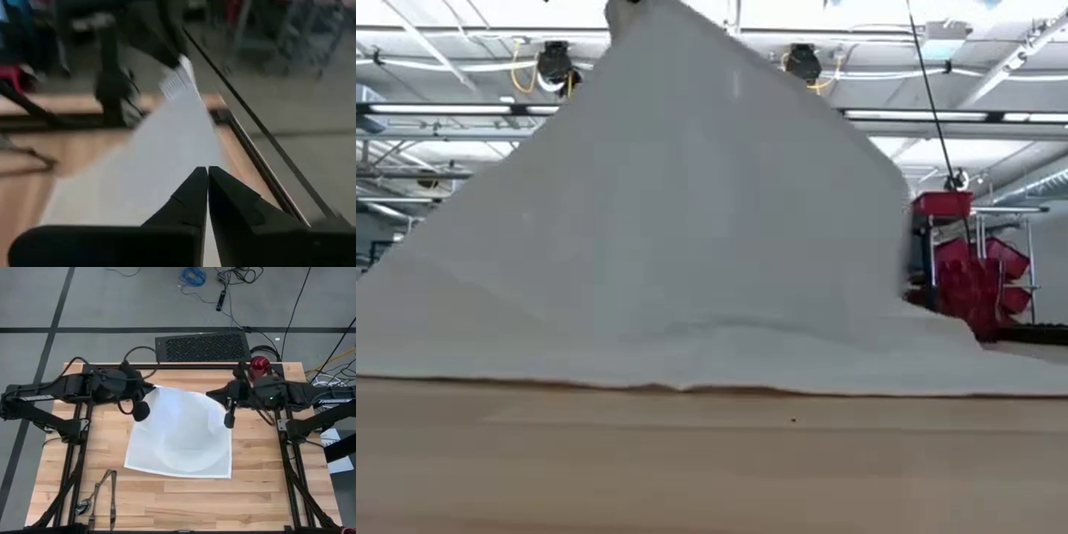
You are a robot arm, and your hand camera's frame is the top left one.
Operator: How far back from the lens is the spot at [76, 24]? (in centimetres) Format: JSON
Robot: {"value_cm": 23.2}
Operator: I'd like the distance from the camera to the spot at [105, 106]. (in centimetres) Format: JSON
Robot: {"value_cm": 65.7}
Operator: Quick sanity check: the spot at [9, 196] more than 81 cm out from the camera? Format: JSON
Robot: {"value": false}
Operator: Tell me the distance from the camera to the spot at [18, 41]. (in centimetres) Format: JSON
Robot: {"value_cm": 213.5}
